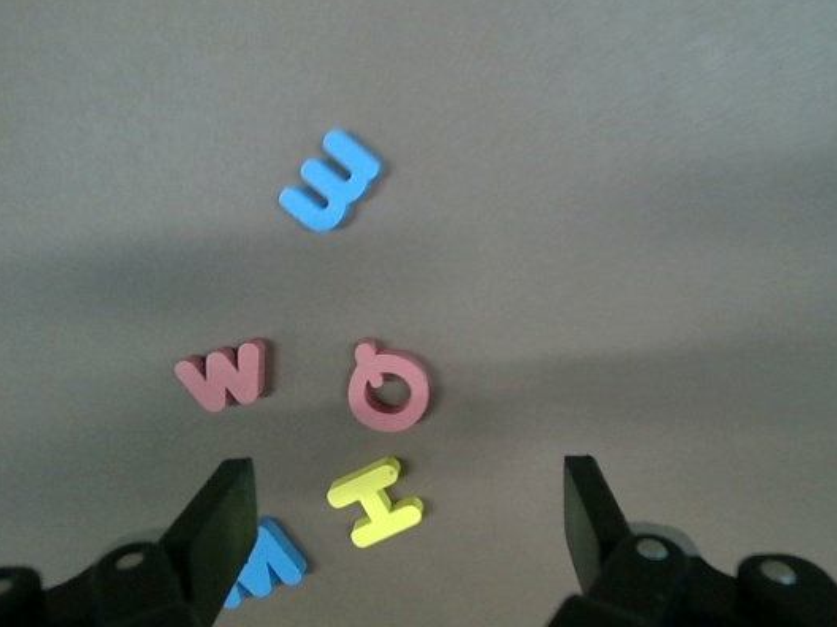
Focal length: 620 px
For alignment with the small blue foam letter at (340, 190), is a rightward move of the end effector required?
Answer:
No
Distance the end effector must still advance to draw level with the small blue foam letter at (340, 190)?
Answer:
Roughly 77 mm ahead of the tips.
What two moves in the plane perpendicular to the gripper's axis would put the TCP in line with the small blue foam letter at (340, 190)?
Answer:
You'd move 30 mm left and 74 mm up.
